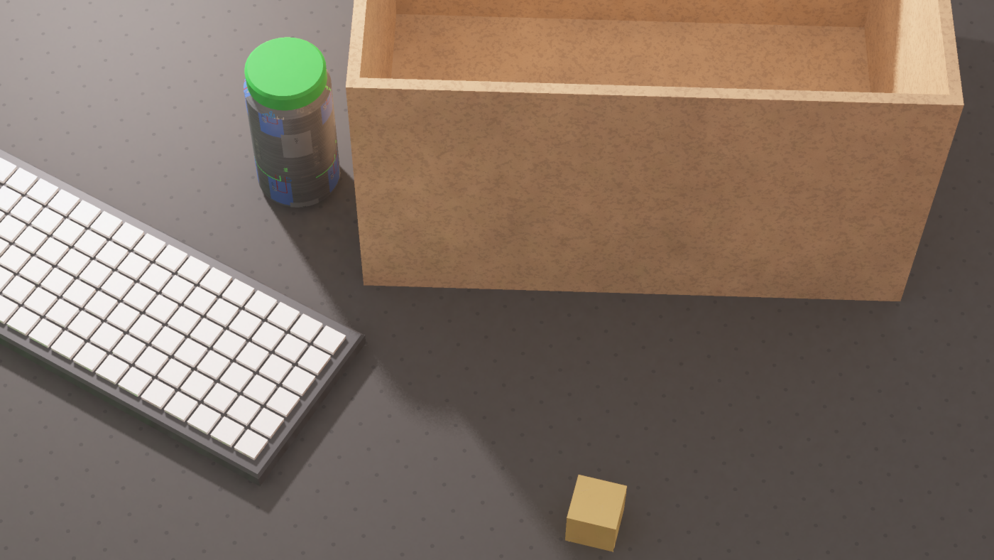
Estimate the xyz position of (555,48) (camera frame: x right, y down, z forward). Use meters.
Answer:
(0.045, -0.178, 1.511)

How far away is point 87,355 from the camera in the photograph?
133.8 cm

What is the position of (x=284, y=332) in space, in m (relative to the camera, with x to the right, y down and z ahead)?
(-0.147, 0.036, 1.353)

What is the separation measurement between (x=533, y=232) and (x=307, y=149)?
6.78 inches

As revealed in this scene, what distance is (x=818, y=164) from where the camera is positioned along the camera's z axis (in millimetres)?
1258

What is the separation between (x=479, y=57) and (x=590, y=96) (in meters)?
0.310

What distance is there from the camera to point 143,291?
1.367 metres

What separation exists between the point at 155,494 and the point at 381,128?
0.947 ft

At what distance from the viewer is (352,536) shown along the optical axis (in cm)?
128.3

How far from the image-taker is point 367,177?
1.285 m

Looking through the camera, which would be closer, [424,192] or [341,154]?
[424,192]

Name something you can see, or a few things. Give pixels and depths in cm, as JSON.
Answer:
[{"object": "jar", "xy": [292, 121], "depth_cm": 134.0}]

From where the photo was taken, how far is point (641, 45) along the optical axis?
1.513 m

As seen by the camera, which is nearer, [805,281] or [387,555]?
[387,555]

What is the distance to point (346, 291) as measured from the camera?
1.389m

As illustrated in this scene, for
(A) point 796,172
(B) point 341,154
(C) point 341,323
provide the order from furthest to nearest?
1. (B) point 341,154
2. (C) point 341,323
3. (A) point 796,172

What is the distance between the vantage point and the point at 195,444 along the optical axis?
1.306 metres

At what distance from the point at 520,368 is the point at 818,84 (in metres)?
0.340
